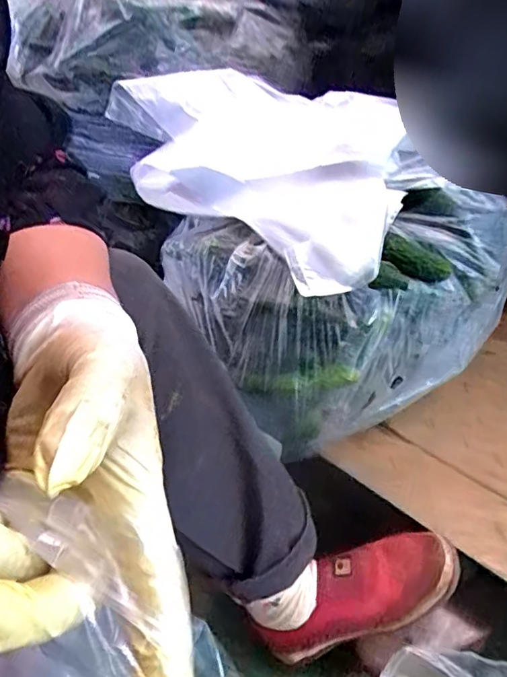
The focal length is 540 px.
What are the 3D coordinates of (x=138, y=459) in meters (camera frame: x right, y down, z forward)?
(-0.045, 0.047, 0.209)

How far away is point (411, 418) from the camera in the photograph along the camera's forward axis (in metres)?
0.665

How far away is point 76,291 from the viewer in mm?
272

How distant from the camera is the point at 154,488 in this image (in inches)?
8.23

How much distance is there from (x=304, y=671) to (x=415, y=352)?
0.366m

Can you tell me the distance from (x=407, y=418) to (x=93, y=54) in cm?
58.7

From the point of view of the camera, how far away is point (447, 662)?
1.409 feet

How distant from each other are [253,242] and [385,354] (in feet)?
0.571

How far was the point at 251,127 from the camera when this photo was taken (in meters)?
0.637

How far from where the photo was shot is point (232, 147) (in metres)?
0.654

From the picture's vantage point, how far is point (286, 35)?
81.3 cm

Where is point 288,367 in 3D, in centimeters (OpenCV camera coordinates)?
(3.2, 2.7, 50.3)

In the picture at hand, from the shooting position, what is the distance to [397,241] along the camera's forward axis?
0.525m

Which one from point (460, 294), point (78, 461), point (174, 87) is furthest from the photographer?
point (174, 87)

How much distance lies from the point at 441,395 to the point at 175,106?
47.8 cm

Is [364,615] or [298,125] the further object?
[298,125]

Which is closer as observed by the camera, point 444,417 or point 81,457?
point 81,457

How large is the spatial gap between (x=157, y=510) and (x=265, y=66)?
68.5 cm

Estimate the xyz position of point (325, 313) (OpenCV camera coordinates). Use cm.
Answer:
(6.6, -2.3, 49.0)

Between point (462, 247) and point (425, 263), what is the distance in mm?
62

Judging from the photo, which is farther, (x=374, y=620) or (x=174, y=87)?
(x=174, y=87)

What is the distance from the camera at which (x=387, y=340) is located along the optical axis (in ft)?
1.756

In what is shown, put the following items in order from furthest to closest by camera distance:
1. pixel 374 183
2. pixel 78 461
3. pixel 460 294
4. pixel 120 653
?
pixel 460 294
pixel 374 183
pixel 120 653
pixel 78 461
